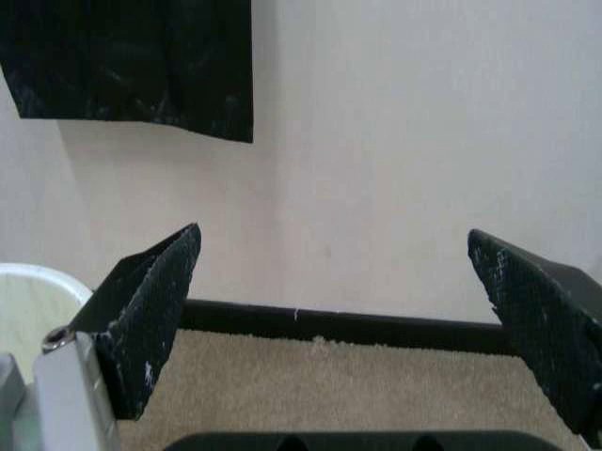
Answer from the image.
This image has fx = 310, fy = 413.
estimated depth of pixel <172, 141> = 46.2 cm
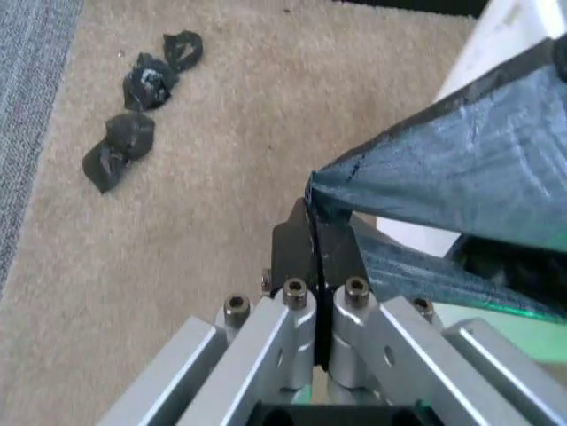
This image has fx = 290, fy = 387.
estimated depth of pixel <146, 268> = 34.2 cm
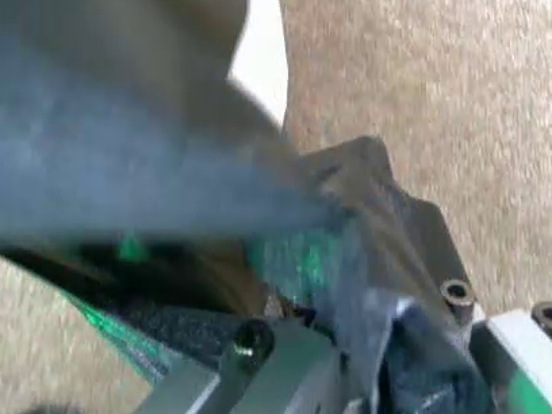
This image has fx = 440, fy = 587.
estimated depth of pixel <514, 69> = 30.5 cm
